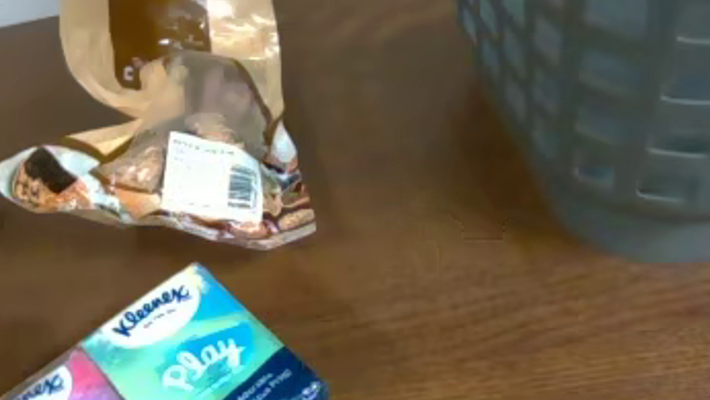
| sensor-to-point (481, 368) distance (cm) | 26.9 |
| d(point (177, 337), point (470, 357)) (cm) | 12.1 |
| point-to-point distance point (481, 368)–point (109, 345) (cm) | 14.4 |
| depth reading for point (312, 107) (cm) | 42.0 |
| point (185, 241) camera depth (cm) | 33.6 |
